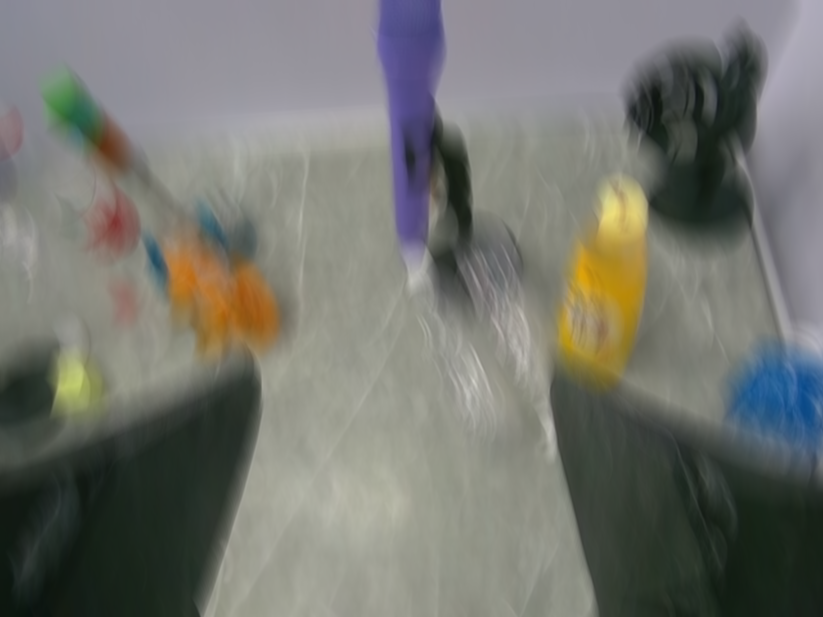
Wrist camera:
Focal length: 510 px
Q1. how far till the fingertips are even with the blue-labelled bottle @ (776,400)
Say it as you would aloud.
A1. thirteen centimetres

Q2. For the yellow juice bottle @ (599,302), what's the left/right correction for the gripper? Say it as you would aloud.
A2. right: fourteen centimetres

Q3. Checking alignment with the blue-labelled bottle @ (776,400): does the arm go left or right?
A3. right

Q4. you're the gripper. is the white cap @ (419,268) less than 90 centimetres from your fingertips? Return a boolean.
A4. true

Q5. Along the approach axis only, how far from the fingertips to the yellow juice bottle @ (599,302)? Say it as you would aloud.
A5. seventeen centimetres

